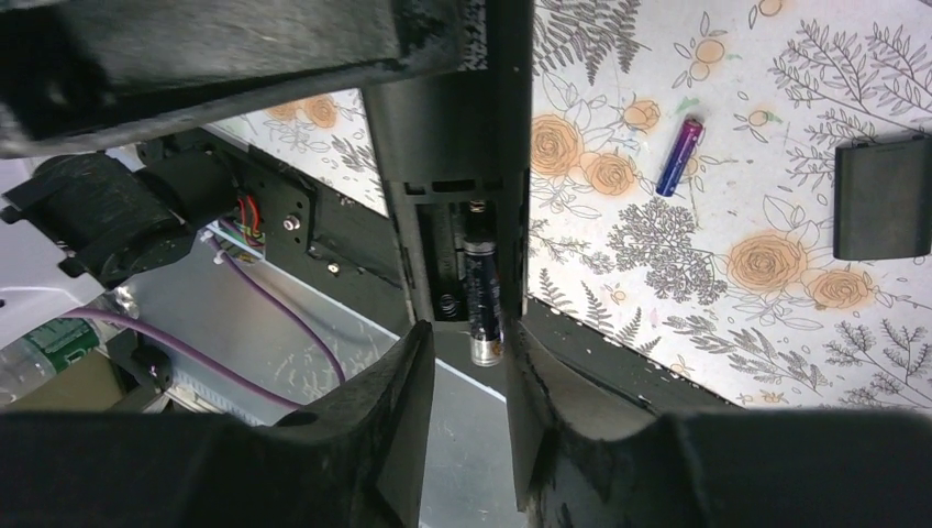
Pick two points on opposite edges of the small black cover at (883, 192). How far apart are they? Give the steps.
Actual size ≈ 6.0 cm
Edges: (883, 144), (883, 259)
Size in pixels = 259 − 144 = 115 px
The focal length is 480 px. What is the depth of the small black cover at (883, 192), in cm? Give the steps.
Distance from the camera = focal length × actual size ÷ size in pixels = 480 × 6.0 ÷ 115 = 25.0 cm
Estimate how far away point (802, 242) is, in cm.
26.8
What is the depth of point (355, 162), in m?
0.365
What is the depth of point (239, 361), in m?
0.622
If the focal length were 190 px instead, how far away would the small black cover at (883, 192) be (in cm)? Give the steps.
Distance from the camera = focal length × actual size ÷ size in pixels = 190 × 6.0 ÷ 115 = 9.9 cm
